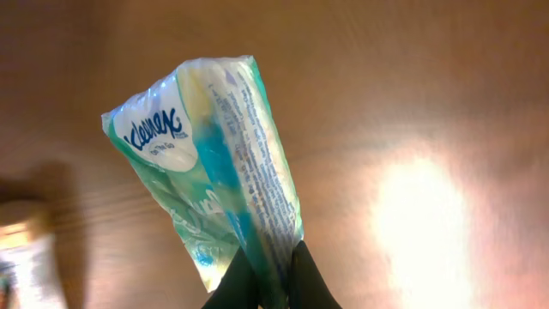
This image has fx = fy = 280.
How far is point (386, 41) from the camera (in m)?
0.263
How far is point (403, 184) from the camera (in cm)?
30.3
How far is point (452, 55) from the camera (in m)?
0.266
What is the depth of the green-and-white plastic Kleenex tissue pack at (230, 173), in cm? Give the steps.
Physical span ≈ 5.8 cm
Edges: (167, 76), (288, 263)
Apparent span = √((288 − 167)² + (263 − 76)²) = 223 px
Distance = focal length × physical span / apparent span = 280 × 5.8 / 223 = 7.3 cm
